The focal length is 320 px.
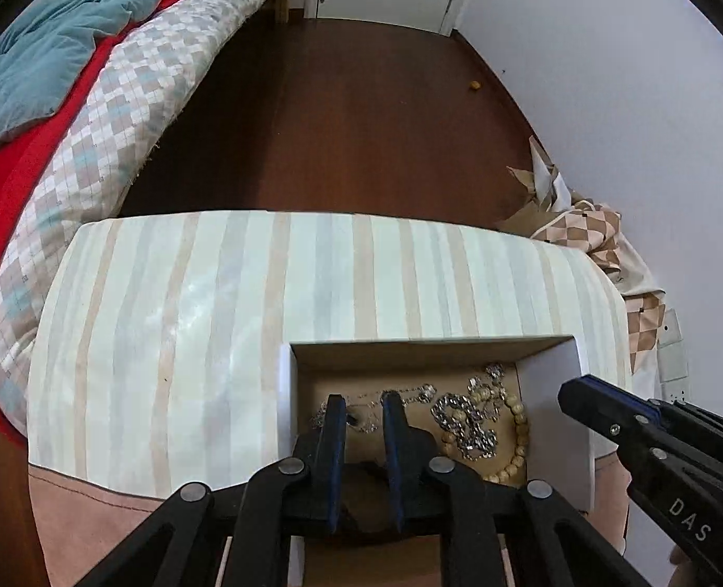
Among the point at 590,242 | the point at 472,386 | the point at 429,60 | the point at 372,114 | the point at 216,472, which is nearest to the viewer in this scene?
the point at 216,472

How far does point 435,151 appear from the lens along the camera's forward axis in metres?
0.972

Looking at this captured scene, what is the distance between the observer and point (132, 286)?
0.205 metres

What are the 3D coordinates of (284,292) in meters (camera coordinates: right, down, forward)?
(-0.054, -0.001, 0.223)

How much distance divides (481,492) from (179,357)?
202 mm

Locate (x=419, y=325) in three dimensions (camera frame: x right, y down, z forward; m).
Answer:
(0.042, 0.023, 0.229)

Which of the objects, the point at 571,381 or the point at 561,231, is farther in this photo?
the point at 561,231

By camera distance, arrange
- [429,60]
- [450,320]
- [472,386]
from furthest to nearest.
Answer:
[429,60] → [450,320] → [472,386]

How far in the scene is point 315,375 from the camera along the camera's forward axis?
0.660ft

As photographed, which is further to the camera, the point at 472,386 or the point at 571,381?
the point at 472,386

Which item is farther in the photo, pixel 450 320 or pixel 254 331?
pixel 450 320

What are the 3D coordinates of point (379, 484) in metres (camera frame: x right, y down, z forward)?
(0.012, 0.121, 0.177)

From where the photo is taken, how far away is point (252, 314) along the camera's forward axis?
0.212 metres

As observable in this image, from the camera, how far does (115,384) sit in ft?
0.572

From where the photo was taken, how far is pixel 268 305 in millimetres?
217

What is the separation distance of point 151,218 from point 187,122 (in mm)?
934

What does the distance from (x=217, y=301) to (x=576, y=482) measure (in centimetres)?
27.3

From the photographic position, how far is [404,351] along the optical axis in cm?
16.9

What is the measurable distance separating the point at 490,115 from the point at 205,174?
1.143m

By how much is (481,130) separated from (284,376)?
4.179 feet

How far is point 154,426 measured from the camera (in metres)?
0.170

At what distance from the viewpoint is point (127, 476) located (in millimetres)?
150

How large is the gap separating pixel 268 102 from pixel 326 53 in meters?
0.526
